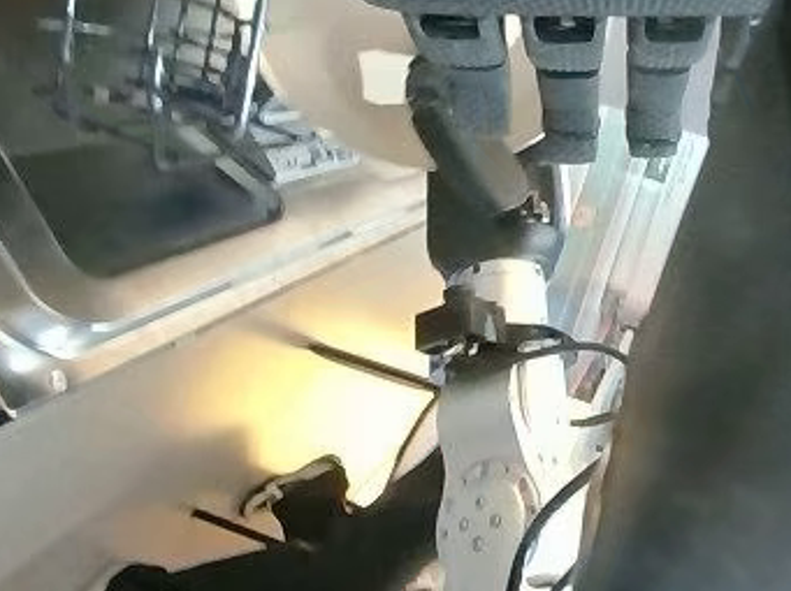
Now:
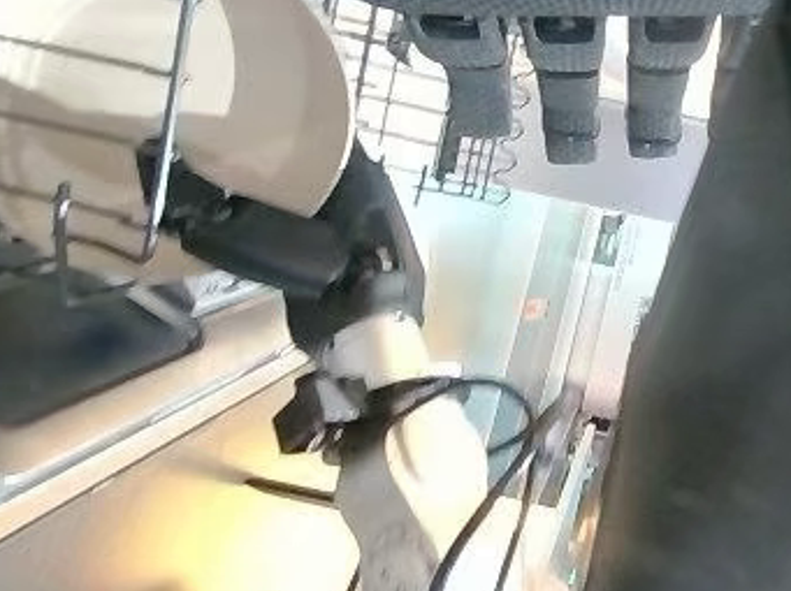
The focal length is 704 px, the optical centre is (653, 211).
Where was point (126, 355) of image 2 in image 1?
[210, 220]
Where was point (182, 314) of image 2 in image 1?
[264, 185]
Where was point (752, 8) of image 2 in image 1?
on the gripper
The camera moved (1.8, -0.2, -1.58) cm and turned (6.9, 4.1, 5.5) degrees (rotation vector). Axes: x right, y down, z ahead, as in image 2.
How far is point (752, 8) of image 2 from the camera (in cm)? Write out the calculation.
Match in image 1: it moves with the camera, so can't triangulate
Depth by eye ≈ 8.2 cm
